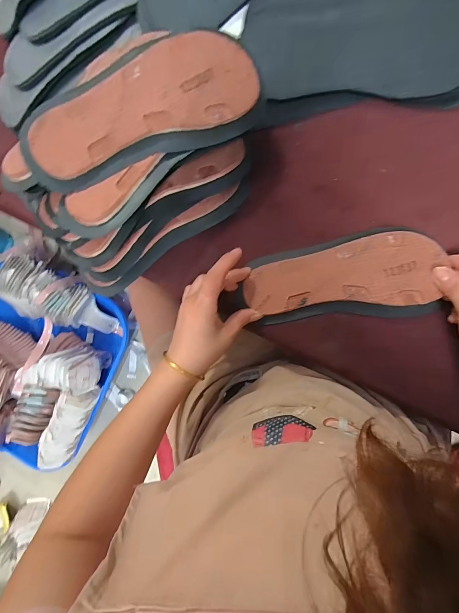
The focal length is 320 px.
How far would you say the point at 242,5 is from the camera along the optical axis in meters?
0.342

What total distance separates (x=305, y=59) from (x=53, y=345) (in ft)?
3.597

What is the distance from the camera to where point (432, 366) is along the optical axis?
36.4cm

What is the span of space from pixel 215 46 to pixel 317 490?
15.36 inches

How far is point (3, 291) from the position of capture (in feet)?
3.202

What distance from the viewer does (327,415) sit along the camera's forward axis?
353 mm

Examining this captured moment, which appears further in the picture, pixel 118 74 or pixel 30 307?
pixel 30 307

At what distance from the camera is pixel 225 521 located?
0.191 meters

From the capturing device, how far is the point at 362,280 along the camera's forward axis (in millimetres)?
360

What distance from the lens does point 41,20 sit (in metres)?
0.386

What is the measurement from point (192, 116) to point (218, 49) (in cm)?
6.7

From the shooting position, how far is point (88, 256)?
14.81 inches

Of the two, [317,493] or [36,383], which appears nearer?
[317,493]

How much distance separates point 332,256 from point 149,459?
30.8 centimetres

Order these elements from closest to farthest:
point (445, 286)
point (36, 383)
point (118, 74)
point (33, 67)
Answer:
point (118, 74)
point (445, 286)
point (33, 67)
point (36, 383)

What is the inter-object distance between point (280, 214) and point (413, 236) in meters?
0.154

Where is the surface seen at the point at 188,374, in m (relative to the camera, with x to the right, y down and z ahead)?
(-0.045, 0.075, 0.352)

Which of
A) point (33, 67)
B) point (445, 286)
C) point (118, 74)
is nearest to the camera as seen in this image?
point (118, 74)

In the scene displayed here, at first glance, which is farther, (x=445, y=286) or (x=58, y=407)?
(x=58, y=407)

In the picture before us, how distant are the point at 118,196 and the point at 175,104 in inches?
4.10

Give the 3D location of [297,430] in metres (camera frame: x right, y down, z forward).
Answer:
(0.068, 0.124, 0.319)

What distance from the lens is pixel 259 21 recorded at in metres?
0.347

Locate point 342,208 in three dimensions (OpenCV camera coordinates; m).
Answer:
(0.139, -0.121, 0.393)
